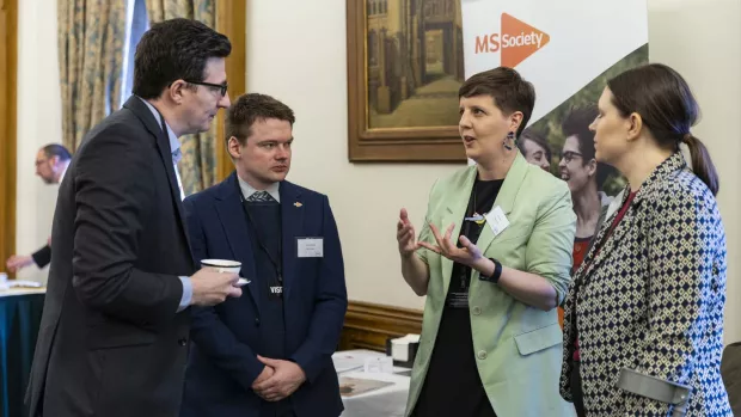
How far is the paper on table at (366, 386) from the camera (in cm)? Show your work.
Edges: (339, 379), (394, 383)
Physical size ≈ 21.0 cm
Size in the image = sqrt((394 - 339)^2 + (383 - 379)^2) = 55 px
Focal length ≈ 910 px
Depth = focal length * physical size / size in the image = 910 * 21.0 / 55 = 347.5 cm
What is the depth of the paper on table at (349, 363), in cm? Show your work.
Edges: (333, 362), (366, 355)
Physical size ≈ 14.5 cm
Size in the image = sqrt((366 - 333)^2 + (362 - 355)^2) = 34 px
Depth = focal length * physical size / size in the image = 910 * 14.5 / 34 = 388.1 cm
